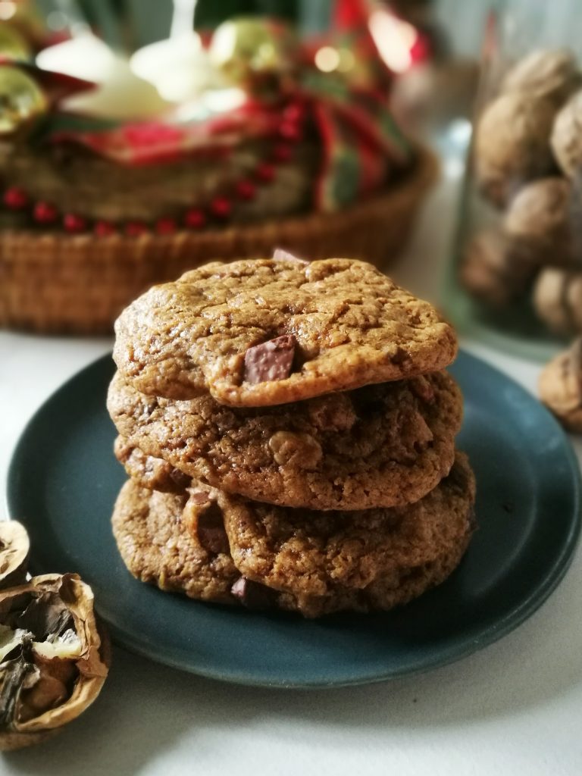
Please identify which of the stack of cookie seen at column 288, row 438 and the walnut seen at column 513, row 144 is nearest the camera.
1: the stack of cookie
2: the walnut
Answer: 1
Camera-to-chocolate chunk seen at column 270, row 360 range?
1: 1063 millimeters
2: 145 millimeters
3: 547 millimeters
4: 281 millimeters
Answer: 4
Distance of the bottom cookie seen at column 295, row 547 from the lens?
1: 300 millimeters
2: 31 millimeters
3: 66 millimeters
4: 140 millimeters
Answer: 1
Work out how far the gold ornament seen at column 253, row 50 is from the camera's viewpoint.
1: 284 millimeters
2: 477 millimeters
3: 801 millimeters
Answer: 2
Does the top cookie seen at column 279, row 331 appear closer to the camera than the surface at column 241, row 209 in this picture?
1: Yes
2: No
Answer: 1
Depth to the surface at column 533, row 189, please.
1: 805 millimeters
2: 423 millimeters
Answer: 2
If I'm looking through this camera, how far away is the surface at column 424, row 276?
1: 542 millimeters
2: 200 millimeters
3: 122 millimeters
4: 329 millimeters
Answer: 1
